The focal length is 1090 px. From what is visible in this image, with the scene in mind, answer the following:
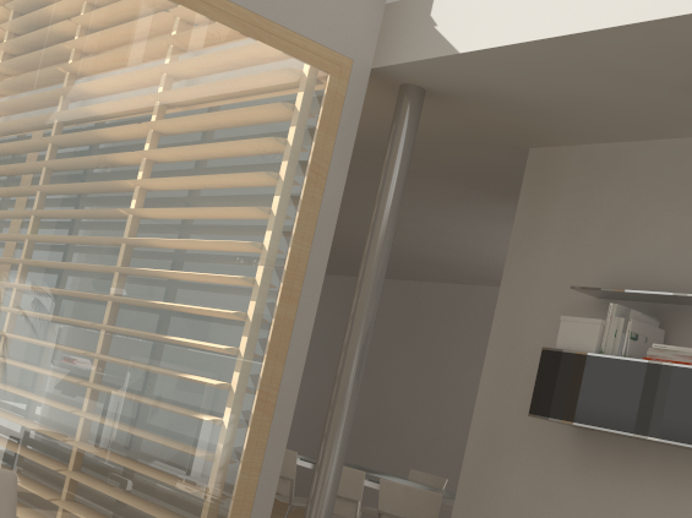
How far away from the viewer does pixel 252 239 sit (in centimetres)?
454

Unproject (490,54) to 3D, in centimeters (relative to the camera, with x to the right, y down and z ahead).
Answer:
(57, -81, 433)

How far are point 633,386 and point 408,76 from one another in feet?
5.52

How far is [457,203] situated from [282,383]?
3.03 meters

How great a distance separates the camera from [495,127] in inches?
210

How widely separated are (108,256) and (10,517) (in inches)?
51.4

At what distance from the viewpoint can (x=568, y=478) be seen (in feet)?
15.7

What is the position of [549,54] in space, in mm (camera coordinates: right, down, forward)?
(778, -779, 4177)

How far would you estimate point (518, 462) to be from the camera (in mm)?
5052

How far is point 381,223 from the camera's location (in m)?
4.88

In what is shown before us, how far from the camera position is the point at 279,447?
4636mm

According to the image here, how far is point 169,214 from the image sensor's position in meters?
4.31

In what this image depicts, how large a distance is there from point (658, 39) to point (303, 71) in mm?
1540

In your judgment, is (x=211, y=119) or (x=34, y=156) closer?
(x=34, y=156)

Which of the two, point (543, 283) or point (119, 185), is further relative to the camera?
point (543, 283)

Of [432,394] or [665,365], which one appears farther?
[432,394]

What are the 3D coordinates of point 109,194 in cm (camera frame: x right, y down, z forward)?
(-88, -24, 416)

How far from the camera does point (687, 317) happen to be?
4.52m

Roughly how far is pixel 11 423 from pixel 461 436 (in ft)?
24.1

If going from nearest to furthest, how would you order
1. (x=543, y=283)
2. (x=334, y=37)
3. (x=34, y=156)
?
(x=34, y=156)
(x=334, y=37)
(x=543, y=283)

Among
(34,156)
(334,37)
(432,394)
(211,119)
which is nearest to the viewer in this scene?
(34,156)

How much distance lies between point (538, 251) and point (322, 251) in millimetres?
1189

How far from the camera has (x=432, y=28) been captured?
4587mm
